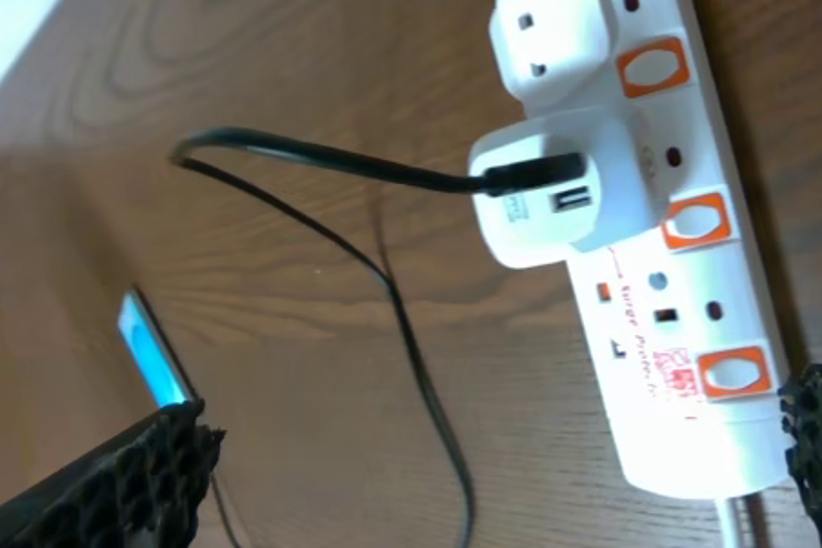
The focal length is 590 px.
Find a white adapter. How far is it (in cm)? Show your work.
Position in the image: (595, 31)
Opposite edges: (503, 262), (742, 200)
Size in pixels = √((742 − 503)² + (262 − 200)²) = 247 px
True size ≈ 8.5 cm
Depth = focal length × true size / size in pixels = 590 × 8.5 / 247 = 20.3 cm
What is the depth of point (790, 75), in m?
0.20
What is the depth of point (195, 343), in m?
0.52
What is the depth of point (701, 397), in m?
0.21
